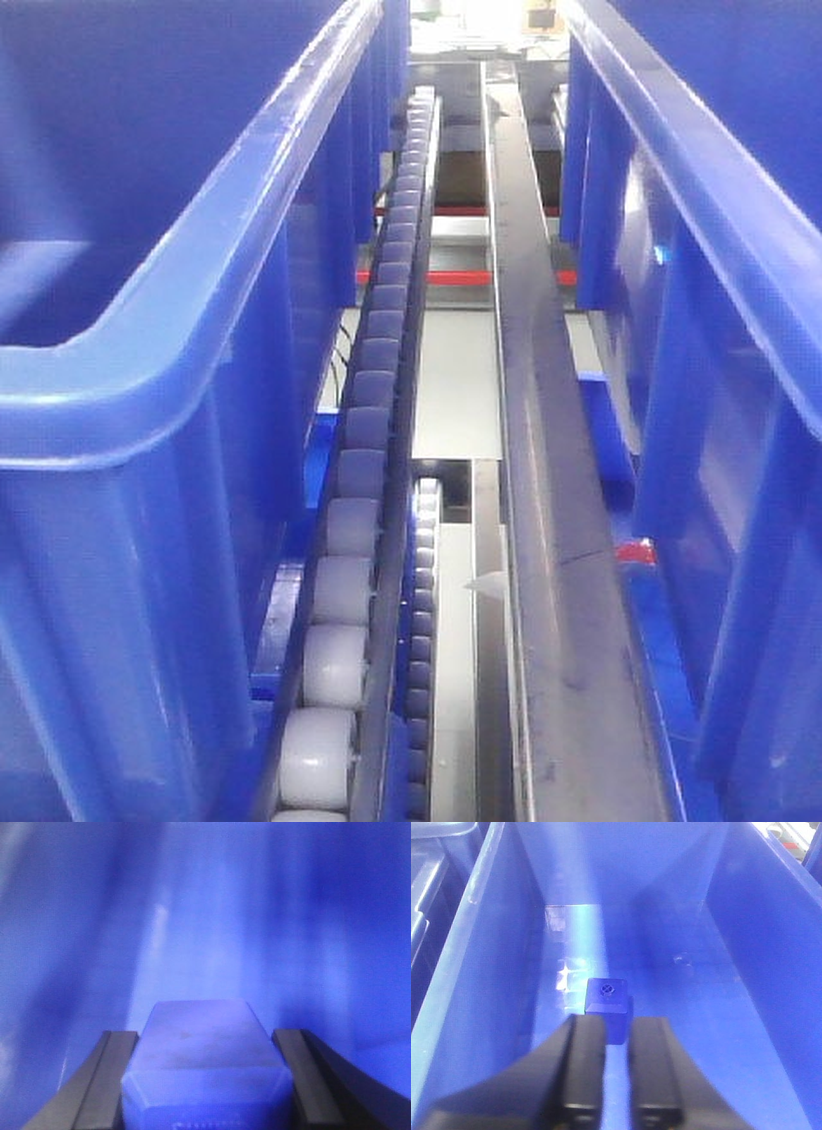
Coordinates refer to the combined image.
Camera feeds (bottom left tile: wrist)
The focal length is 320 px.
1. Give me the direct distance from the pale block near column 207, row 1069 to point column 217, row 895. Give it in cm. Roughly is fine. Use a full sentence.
Taking depth into account, the pale block near column 207, row 1069 and point column 217, row 895 are 35 cm apart.
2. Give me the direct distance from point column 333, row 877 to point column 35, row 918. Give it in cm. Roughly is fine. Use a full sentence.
Taking depth into account, point column 333, row 877 and point column 35, row 918 are 35 cm apart.
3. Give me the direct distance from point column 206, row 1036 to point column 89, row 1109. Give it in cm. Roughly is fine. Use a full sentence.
Taking depth into account, point column 206, row 1036 and point column 89, row 1109 are 4 cm apart.
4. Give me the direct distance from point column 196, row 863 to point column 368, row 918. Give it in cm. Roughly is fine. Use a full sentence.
Taking depth into account, point column 196, row 863 and point column 368, row 918 are 22 cm apart.
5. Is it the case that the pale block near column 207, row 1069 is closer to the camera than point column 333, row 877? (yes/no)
Yes
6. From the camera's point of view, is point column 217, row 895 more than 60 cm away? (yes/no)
No
